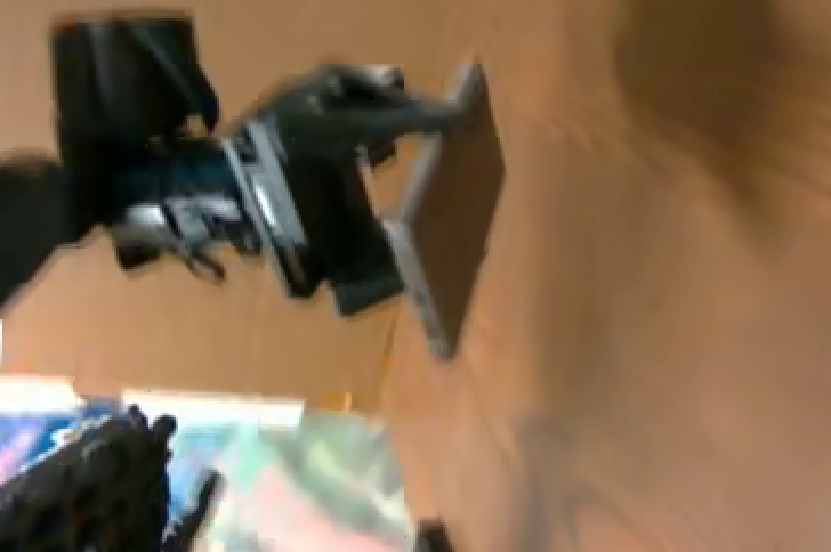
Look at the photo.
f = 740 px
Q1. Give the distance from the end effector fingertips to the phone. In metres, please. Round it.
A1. 0.24 m

